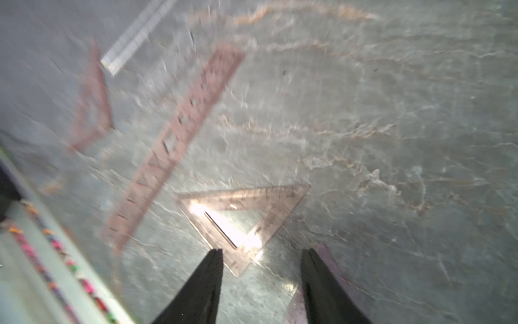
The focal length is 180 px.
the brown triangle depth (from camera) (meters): 0.15
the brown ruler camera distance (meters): 0.17
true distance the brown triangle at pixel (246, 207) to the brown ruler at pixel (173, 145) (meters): 0.09
